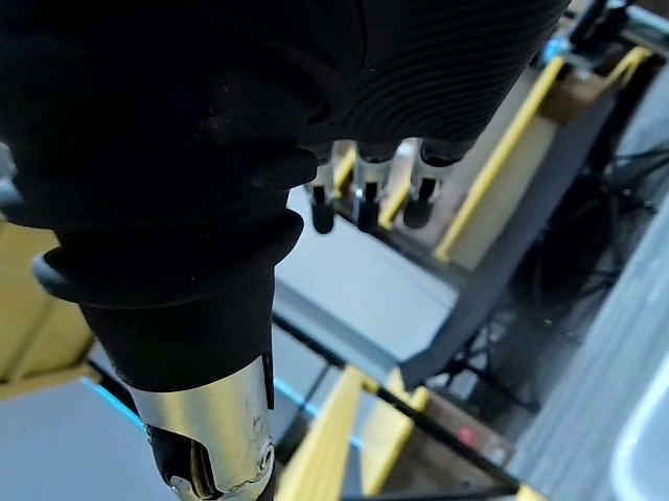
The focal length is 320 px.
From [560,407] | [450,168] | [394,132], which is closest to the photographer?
[394,132]

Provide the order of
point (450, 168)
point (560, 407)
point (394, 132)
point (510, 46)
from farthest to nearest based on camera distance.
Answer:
point (560, 407)
point (450, 168)
point (394, 132)
point (510, 46)

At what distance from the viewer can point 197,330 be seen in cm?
6.4

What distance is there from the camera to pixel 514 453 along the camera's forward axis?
1.015 meters

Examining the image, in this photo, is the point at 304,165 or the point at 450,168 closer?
the point at 304,165

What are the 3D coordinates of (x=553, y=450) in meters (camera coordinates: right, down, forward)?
(0.634, 0.524, 0.884)

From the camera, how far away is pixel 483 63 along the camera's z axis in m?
0.063

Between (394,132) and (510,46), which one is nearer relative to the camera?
(510,46)

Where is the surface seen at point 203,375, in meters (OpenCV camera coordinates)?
(-0.027, 0.025, 0.070)

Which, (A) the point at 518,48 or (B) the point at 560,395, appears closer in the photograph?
(A) the point at 518,48

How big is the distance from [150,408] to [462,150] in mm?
120

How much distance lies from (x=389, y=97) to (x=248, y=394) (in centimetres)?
7.7

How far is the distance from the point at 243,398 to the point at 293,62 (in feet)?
0.234

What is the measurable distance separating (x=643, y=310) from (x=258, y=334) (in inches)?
47.80

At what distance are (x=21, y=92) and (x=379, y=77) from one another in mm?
57

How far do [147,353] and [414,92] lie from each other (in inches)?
3.17

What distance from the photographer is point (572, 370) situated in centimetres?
100.0

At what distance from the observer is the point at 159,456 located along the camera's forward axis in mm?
77

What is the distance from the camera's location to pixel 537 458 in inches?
36.08

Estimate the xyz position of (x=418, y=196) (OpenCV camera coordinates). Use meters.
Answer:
(0.048, -0.036, 0.168)

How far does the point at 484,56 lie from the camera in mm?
61

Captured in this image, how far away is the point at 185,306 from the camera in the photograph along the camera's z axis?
6.1cm

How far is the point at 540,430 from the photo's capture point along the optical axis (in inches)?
38.27
